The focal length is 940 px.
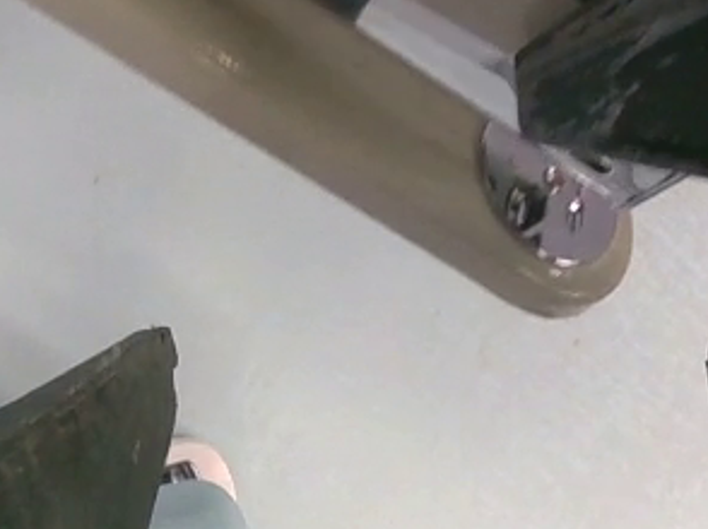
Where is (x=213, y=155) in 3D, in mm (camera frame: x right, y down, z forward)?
(-35, -28, 239)

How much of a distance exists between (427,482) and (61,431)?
0.534 feet

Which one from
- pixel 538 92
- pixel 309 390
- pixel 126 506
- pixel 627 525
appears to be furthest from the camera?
pixel 627 525

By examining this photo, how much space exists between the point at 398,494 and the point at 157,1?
17.3cm

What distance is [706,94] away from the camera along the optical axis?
9.8 cm

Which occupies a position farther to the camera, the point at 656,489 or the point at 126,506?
the point at 656,489

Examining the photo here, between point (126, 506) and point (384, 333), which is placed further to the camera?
point (384, 333)

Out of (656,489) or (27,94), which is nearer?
(27,94)

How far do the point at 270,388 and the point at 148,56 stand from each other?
13.6cm

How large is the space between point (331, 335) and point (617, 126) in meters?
0.152

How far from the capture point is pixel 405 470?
0.851ft

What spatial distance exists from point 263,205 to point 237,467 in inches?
2.65

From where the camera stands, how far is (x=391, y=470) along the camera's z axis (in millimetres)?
258

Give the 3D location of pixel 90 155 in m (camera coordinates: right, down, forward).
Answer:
(-0.063, -0.026, 0.231)

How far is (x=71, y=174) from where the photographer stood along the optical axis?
230 mm

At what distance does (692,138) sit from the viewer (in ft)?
0.341

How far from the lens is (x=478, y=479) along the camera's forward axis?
0.266m

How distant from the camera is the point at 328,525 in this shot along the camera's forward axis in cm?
25.4

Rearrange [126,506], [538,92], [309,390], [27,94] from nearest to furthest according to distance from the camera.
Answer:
[538,92] → [126,506] → [27,94] → [309,390]

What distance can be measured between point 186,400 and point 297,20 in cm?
13.6

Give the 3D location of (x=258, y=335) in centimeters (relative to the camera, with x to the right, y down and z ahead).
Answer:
(-2.4, 1.8, 24.6)

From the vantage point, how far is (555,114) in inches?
4.38

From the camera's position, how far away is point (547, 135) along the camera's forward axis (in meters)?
0.114
